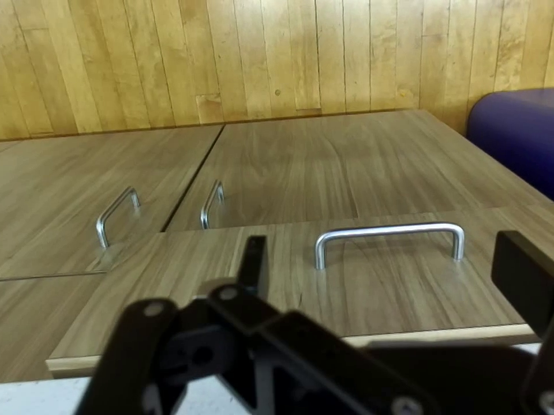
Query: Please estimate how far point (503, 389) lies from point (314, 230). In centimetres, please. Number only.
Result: 28.4
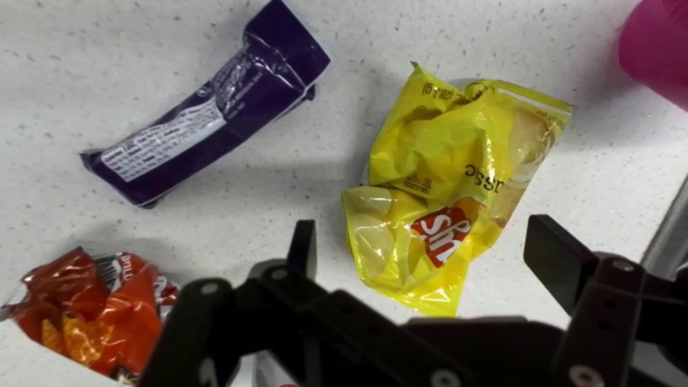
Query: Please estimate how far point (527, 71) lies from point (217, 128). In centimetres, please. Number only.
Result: 18.2
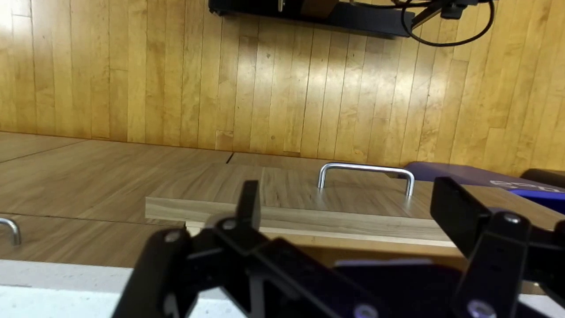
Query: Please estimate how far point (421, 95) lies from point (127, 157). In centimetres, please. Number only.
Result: 89.4
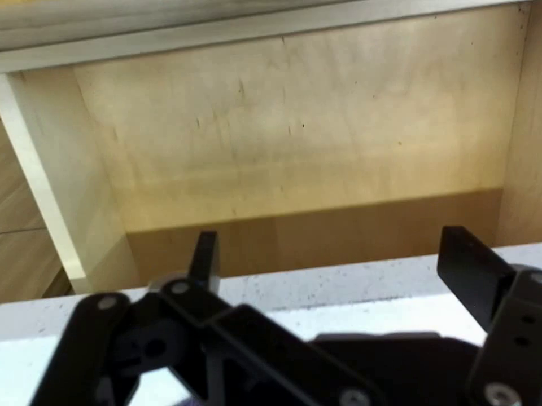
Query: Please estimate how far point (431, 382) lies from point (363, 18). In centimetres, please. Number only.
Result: 19.4
